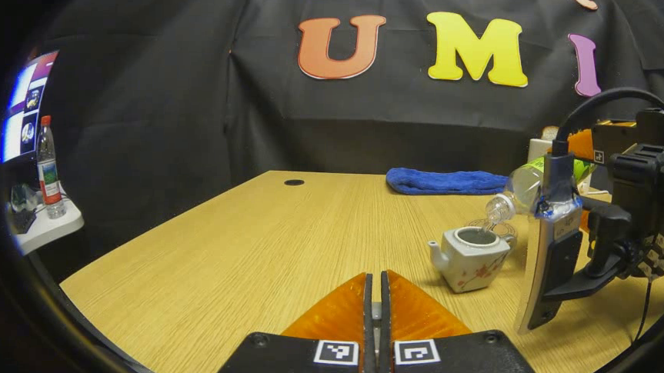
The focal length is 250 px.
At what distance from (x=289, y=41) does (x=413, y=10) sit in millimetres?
441

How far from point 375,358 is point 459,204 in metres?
0.443

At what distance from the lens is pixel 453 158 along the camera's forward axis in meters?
0.641

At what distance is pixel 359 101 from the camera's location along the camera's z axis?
68.3 cm

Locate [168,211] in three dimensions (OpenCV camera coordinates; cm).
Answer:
(-52.0, 9.5, 64.6)

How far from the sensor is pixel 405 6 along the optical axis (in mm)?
584

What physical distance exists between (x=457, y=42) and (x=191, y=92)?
2.805 feet

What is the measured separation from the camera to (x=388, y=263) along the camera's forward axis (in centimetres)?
26.0

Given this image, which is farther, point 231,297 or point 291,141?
point 291,141

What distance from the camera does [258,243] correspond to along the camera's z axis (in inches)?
12.20

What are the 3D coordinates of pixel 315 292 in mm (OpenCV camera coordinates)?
(-19, 114, 215)

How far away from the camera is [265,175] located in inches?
28.09

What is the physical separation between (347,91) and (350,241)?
0.549m

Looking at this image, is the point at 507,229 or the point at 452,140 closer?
the point at 507,229

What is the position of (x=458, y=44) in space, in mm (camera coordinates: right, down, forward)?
(365, -495, 557)

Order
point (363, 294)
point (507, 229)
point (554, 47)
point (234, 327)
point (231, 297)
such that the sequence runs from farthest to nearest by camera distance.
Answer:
point (554, 47), point (507, 229), point (231, 297), point (234, 327), point (363, 294)

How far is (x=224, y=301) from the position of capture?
0.633 feet

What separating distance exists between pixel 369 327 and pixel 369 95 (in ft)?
2.287

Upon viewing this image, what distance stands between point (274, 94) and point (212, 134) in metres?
0.260

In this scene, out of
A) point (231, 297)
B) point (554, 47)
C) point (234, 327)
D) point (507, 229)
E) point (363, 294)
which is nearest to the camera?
point (363, 294)

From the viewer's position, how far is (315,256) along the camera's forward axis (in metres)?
0.281

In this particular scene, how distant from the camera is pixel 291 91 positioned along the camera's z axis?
2.401ft

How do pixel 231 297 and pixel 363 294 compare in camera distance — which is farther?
pixel 231 297
